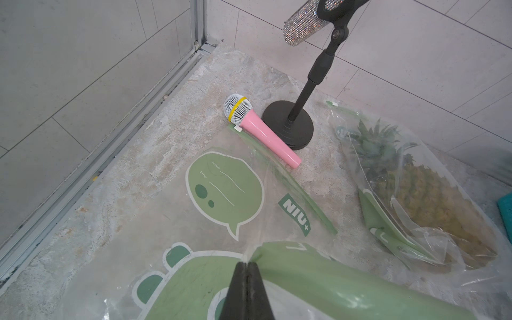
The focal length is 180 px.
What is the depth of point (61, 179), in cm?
27.9
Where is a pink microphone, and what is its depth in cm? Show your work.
Pixel: (239, 111)
Opposite edges: (227, 98), (281, 158)
Apparent size = √((281 − 227)² + (158 − 98)²) = 81 px
Physical size ≈ 14.4 cm
Depth = focal length × physical size / apparent size = 180 × 14.4 / 81 = 32.0 cm
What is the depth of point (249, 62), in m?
0.44
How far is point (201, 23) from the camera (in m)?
0.43
